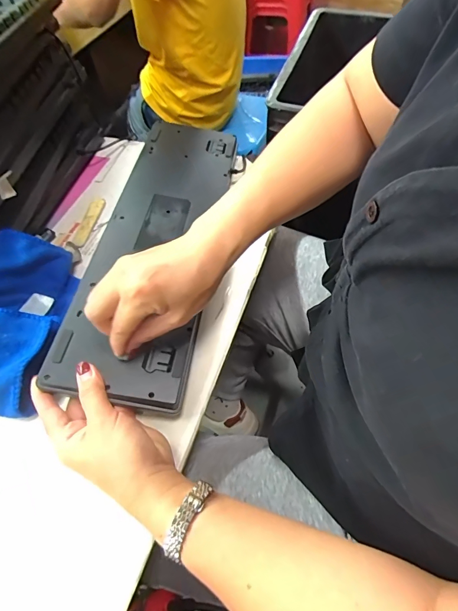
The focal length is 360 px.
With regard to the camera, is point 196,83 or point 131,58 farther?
point 131,58

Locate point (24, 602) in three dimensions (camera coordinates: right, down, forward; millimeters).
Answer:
(-163, 236, 286)

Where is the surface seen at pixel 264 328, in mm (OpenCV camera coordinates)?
(57, 37, 577)

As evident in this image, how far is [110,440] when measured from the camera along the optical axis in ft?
0.931

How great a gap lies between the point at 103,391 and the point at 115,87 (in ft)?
4.195

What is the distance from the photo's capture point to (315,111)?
33.1 centimetres

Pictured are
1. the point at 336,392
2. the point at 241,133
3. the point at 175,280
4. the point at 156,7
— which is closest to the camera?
the point at 336,392

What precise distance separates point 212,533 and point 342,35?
0.952 metres

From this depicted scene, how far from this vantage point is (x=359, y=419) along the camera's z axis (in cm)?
24.4

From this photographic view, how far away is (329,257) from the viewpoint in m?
0.439

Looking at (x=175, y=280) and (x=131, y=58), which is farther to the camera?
(x=131, y=58)

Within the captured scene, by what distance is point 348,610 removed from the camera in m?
0.200

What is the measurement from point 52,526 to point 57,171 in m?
0.460

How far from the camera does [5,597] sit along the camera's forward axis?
11.47 inches

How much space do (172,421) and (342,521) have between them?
177 millimetres

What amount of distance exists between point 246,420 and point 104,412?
1.734ft

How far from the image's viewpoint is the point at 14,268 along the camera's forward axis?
1.332 ft

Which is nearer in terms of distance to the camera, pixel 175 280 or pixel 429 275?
pixel 429 275

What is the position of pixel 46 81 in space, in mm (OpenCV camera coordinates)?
(-272, -333, 536)

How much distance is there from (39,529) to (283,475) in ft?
0.752

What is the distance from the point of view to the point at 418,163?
0.184m

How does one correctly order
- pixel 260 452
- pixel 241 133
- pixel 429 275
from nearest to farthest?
pixel 429 275 → pixel 260 452 → pixel 241 133

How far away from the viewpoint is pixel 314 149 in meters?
0.324
